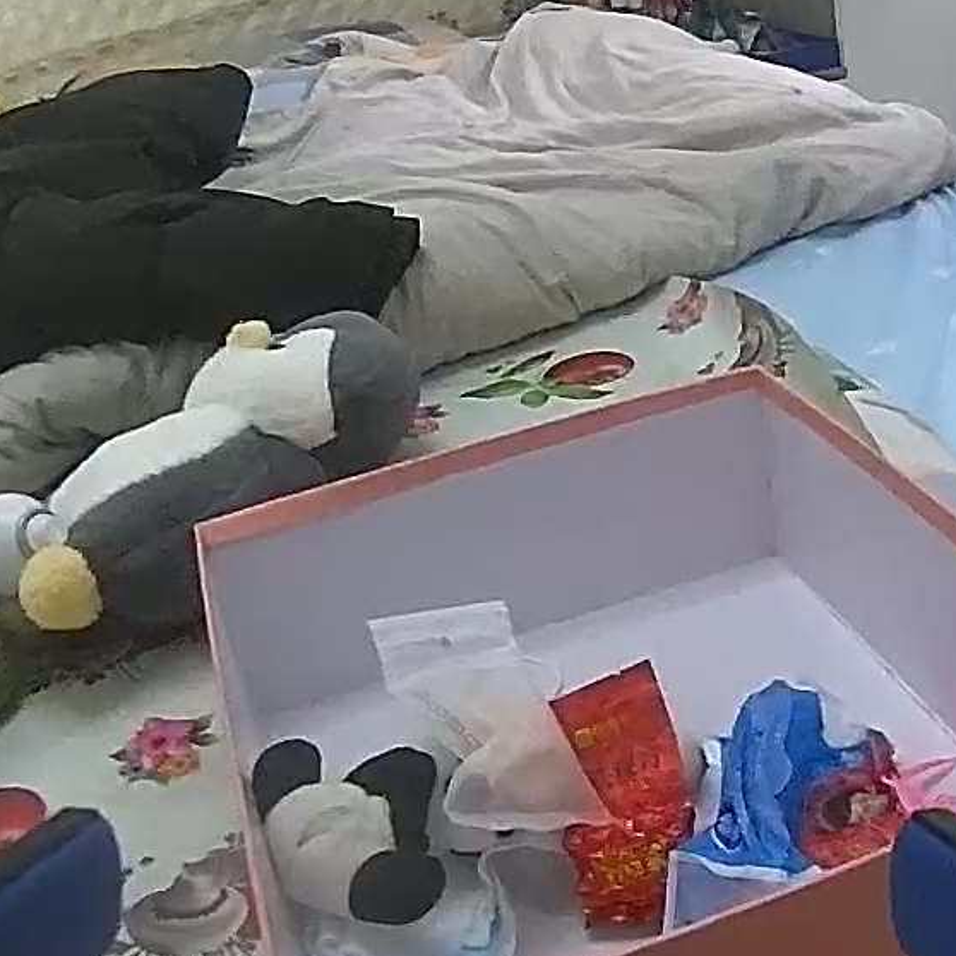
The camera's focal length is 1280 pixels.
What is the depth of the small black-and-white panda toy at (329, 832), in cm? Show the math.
True span: about 6.6 cm
Endpoints: (264, 832), (429, 832)
Span in pixels = 429 - 264 = 165 px
Distance from the camera = focal length * true span / span in pixels = 1280 * 6.6 / 165 = 51.2 cm
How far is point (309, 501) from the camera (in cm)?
62.6
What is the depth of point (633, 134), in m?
1.276
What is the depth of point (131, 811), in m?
0.621
